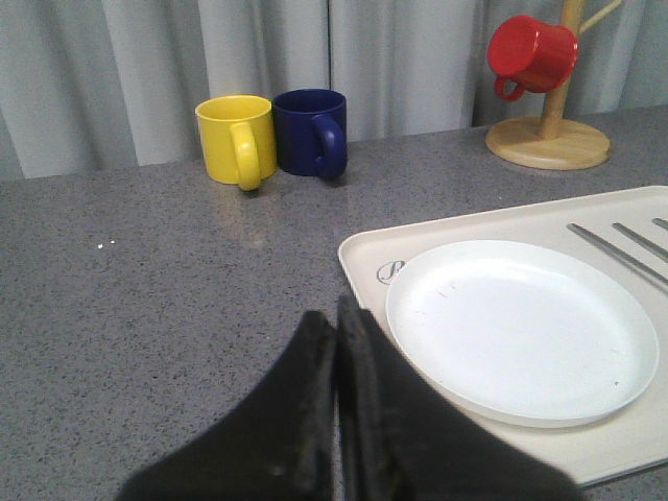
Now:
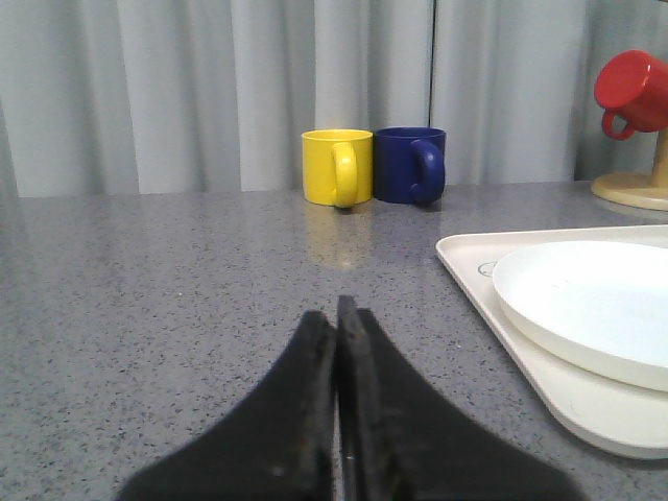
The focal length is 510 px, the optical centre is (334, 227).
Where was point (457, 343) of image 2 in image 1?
hidden
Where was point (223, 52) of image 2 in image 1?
[92, 15]
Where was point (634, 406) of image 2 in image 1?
hidden
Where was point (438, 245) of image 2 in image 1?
[340, 250]
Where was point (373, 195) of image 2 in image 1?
[278, 166]
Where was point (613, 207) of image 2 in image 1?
[504, 164]
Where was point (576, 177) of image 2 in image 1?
[474, 121]
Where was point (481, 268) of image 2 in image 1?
[380, 273]
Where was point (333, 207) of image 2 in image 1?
[237, 187]
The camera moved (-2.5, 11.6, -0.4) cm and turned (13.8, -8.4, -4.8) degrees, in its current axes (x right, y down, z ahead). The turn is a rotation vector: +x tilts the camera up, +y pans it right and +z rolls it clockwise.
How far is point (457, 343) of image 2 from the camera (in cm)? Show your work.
In image 1: hidden, so can't triangulate
Depth ~ 31.4 cm
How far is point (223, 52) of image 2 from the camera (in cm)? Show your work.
In image 1: (92, 15)
Lens distortion: small
Without the rotation = (92, 15) rotated by (-13.8, 8.4, 4.8) degrees = (202, 141)
Shift in y = 141 - 52 = 89 px
Pixels from centre = 141 - 227 = -86 px
Depth = (focal length * move down - pixels from centre * move ahead) / shift = (510 * 11.6 - (-86) * (-0.4)) / 89 = (5916 - 34.4) / 89 = 5881.6 / 89 = 66.1 cm
